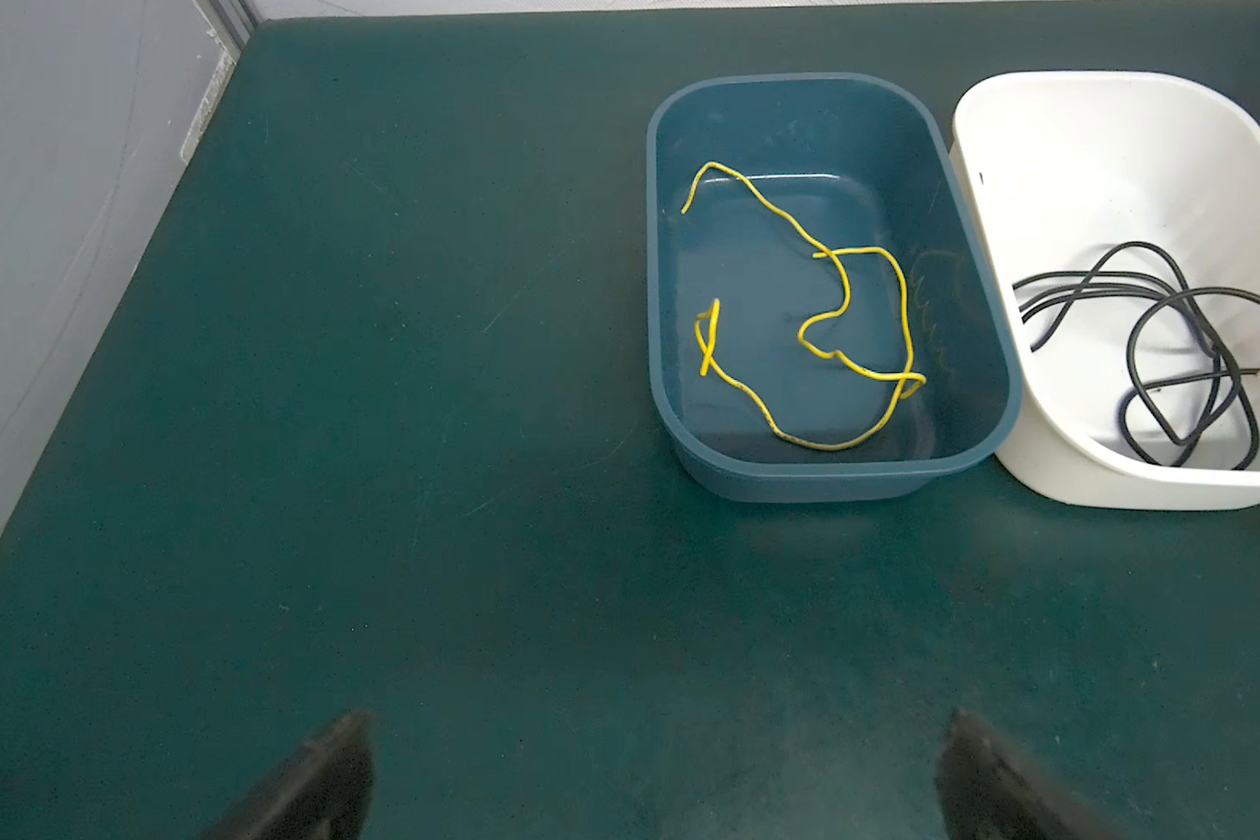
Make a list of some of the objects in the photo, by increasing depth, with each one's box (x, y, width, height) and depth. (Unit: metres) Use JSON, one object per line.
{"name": "yellow wire", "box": [679, 162, 247, 290], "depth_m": 0.323}
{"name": "blue plastic bin", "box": [648, 74, 373, 428], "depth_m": 0.375}

